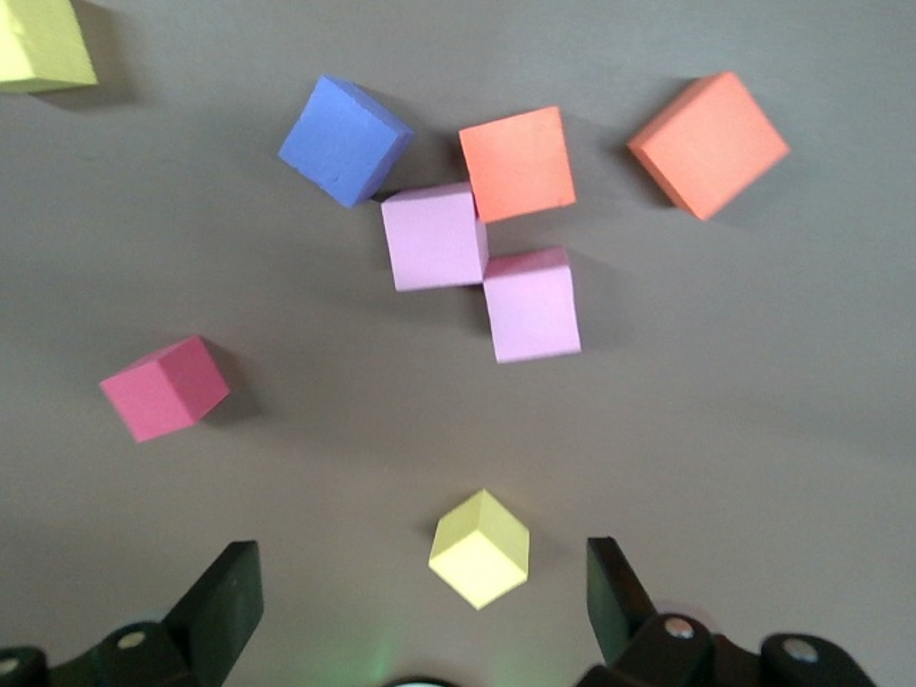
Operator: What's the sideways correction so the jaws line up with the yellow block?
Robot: Estimate: 1.1 inches to the right.
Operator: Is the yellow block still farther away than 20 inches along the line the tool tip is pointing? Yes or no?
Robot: No
